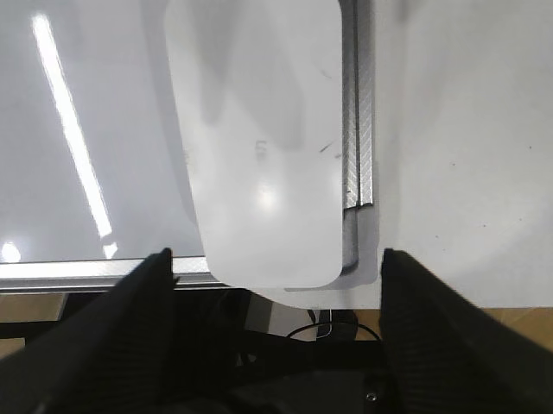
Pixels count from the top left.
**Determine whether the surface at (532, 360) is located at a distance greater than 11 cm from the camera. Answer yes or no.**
No

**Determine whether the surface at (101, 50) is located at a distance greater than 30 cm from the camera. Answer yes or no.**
No

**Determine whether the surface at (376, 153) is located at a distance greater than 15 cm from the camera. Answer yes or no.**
Yes

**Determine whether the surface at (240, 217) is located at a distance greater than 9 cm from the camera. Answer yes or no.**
Yes

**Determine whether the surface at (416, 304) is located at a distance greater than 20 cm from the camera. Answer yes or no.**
No

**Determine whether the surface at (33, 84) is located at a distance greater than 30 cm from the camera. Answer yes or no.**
No

